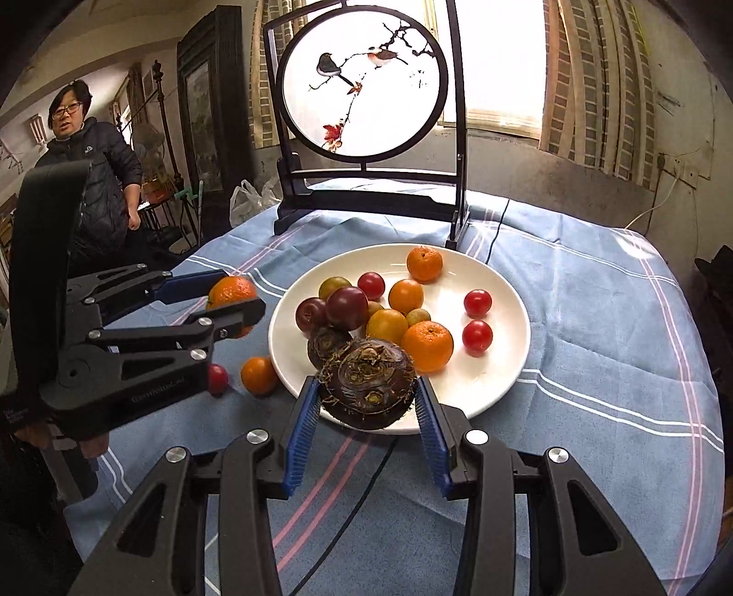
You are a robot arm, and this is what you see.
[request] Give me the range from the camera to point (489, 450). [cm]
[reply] 6.9 centimeters
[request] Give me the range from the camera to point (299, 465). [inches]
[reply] 3.1 inches
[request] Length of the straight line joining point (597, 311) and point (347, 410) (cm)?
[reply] 35.0 centimeters
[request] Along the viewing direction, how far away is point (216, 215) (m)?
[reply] 1.529 meters
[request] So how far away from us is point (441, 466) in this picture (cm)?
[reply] 7.1 centimeters
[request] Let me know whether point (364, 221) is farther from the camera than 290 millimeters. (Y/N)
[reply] Y
